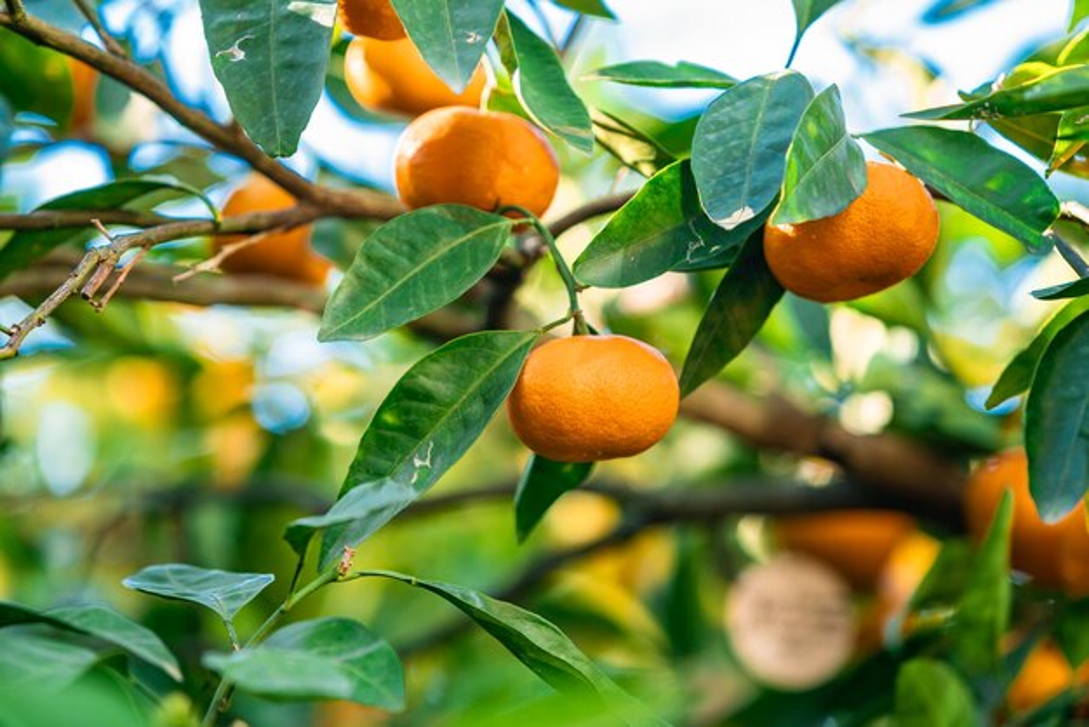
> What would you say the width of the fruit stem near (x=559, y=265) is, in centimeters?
0.3 cm.
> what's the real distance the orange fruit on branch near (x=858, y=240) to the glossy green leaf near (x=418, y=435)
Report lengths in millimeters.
158 mm.
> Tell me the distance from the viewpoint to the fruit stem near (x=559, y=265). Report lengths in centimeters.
68.2 cm.
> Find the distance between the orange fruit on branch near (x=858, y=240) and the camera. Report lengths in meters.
0.662 m.
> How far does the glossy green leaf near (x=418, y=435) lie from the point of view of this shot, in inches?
25.9 in.
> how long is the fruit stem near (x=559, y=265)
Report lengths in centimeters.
4.8 cm.
